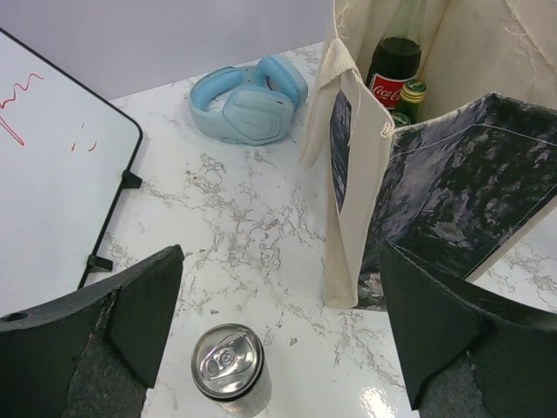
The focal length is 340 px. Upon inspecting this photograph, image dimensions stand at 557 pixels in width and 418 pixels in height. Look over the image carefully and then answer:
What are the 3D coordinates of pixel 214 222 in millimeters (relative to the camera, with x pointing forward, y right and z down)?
(502, -102, 18)

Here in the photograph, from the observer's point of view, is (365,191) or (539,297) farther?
(539,297)

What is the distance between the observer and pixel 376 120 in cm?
20.3

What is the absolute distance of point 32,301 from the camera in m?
0.372

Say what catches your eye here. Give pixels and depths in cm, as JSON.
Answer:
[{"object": "silver can", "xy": [227, 366], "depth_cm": 25.5}]

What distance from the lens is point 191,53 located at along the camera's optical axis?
2.204ft

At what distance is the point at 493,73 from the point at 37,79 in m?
0.558

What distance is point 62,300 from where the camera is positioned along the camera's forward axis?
0.088 m

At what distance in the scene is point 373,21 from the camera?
41.2 cm

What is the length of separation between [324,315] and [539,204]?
26.3 cm

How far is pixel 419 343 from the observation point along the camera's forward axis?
4.14 inches

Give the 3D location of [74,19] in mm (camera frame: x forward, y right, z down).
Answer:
(539, -335, -305)

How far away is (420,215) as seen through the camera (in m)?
0.322

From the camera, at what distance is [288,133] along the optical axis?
61.3cm

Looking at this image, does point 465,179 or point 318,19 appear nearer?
point 465,179

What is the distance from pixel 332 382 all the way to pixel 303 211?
0.776 ft

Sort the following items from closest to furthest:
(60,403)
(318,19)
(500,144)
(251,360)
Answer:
(60,403)
(500,144)
(251,360)
(318,19)

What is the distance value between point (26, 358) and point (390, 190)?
0.230 m
